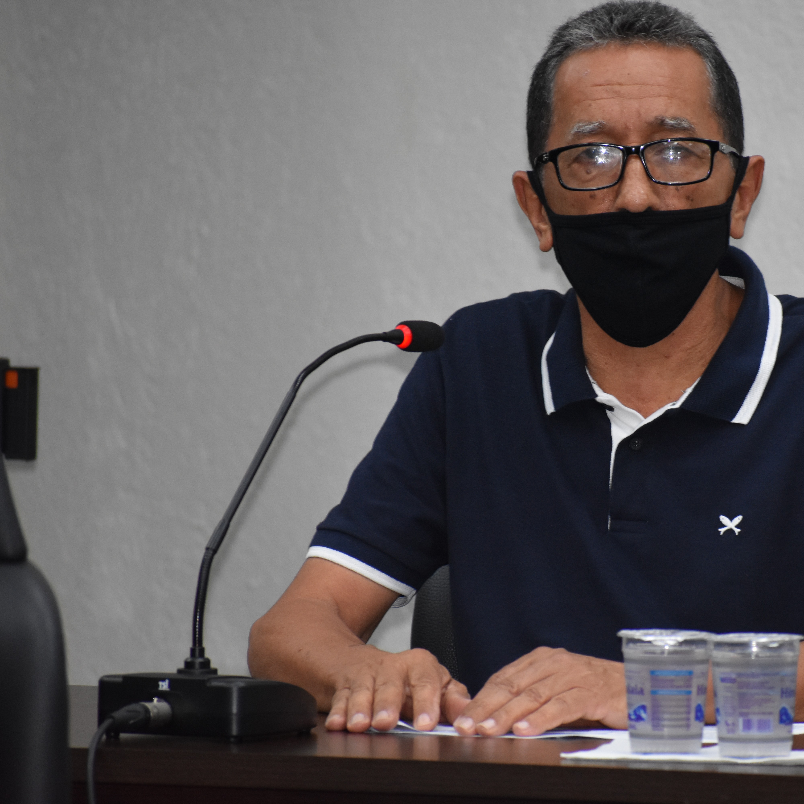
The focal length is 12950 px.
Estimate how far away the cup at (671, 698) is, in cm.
963.9
